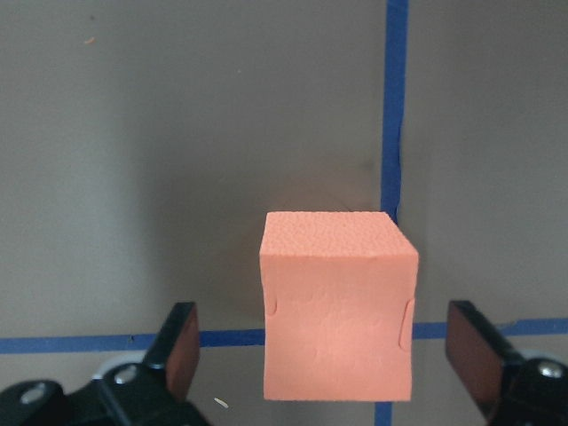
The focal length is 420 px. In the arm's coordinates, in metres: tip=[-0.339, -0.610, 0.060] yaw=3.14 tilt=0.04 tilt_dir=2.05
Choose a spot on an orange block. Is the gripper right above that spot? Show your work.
Orange block: at (338, 271)
Where the gripper would land: (321, 312)
Gap right in the image ≈ 0.007 m
Gap up in the image ≈ 0.017 m
Image right, in the arm's axes = (cos(yaw), sin(yaw)) = (cos(3.14), sin(3.14)) = (-1.000, 0.002)
Image up, in the arm's axes = (-sin(yaw), cos(yaw)) = (-0.002, -1.000)
Move = gap right × image right + gap up × image up = 0.007 × (-1.000, 0.002) + 0.017 × (-0.002, -1.000) = (-0.007, -0.017) m
New position = tip + move = (-0.339, -0.610) + (-0.007, -0.017) = (-0.346, -0.627) m
Distance to move = √((-0.007)² + (-0.017)²) = 0.018 m
Lined up (within 0.02 m)? 0.018 < 0.02, so yes
